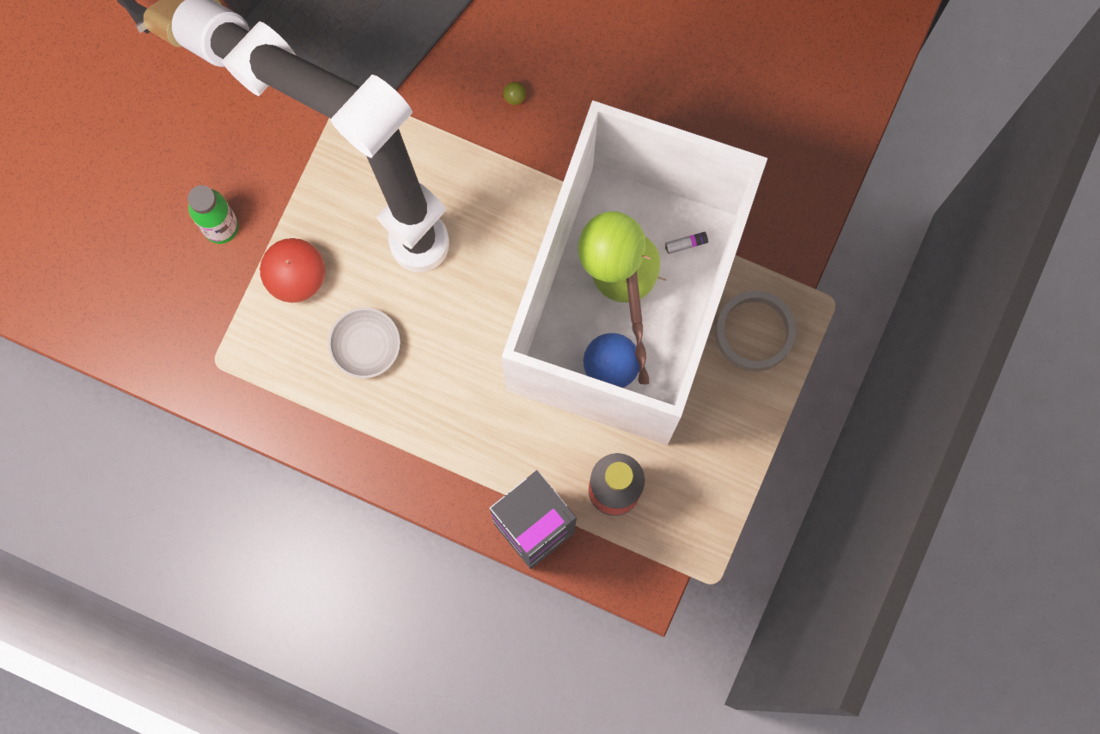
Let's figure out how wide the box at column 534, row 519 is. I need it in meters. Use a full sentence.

A grasp on the box at column 534, row 519 requires a jaw opening of about 0.07 metres.

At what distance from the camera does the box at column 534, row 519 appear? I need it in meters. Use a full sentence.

Seen from the camera, the box at column 534, row 519 lies at a depth of 1.95 metres.

